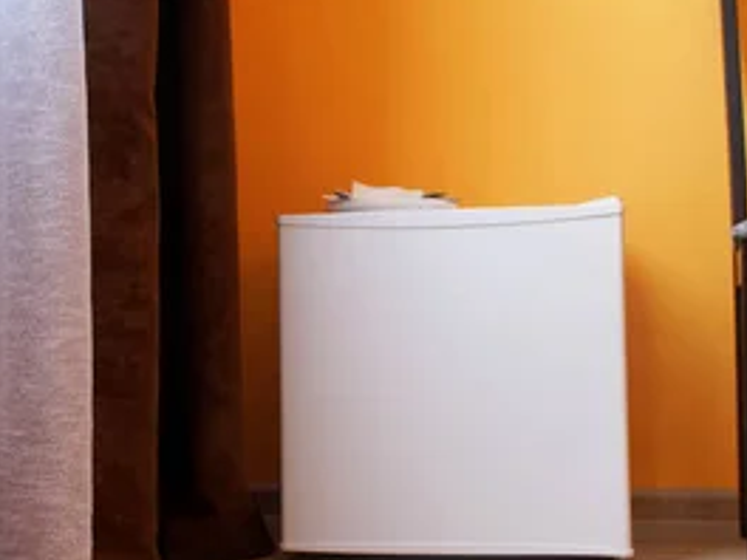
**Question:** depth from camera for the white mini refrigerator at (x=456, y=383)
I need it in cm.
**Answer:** approximately 247.9 centimetres

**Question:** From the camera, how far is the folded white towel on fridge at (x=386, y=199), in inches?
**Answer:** approximately 100.3 inches

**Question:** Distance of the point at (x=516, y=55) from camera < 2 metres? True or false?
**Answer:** false

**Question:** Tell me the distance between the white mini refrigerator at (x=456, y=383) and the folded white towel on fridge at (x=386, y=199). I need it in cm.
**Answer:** approximately 28.9 centimetres

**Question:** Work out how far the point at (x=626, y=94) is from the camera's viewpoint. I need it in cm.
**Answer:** approximately 284.2 centimetres

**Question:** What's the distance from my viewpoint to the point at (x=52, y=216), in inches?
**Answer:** approximately 76.6 inches

